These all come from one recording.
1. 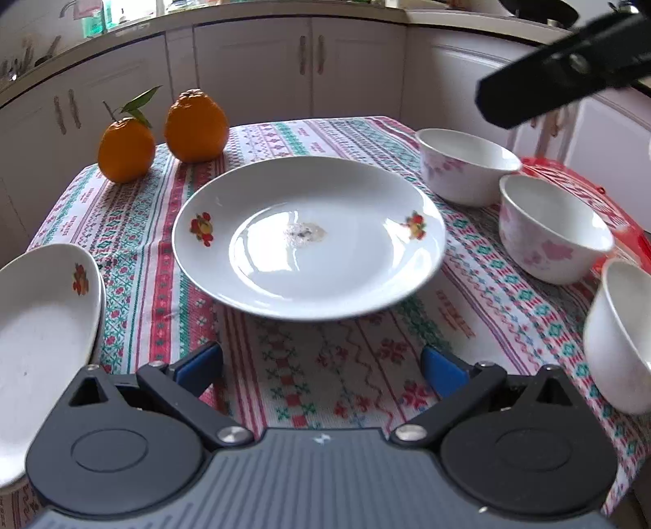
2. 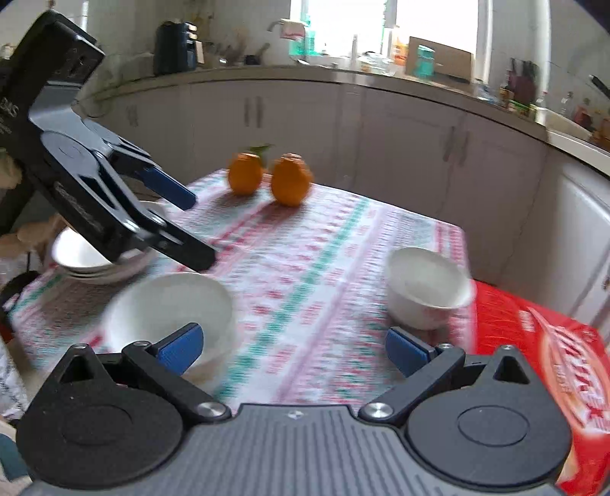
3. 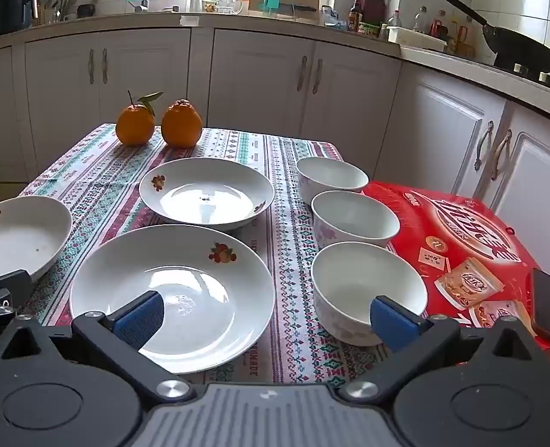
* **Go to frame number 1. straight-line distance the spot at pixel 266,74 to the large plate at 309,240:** 873 mm.
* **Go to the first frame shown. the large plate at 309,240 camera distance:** 219 mm.
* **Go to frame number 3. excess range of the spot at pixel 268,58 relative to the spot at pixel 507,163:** 445 mm.
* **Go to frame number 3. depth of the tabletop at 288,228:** 419 mm.
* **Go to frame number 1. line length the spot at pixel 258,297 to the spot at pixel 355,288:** 59 mm.
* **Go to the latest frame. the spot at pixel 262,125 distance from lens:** 1238 mm.
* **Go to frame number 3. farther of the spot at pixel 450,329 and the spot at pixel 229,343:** The spot at pixel 229,343.
